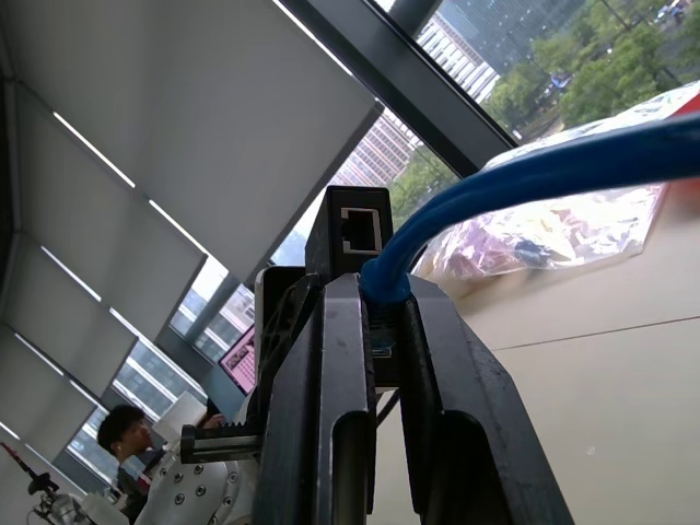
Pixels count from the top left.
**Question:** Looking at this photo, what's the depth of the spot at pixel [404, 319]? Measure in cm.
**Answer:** around 8.1 cm

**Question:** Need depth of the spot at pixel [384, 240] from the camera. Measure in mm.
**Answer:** around 143 mm

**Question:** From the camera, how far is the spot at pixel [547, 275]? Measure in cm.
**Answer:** around 46.3 cm

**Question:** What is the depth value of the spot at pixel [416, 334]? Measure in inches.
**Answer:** around 2.9 in

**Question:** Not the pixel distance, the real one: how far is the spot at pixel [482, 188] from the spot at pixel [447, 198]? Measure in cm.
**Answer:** around 0.6 cm

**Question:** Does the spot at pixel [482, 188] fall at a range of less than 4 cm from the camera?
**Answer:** no

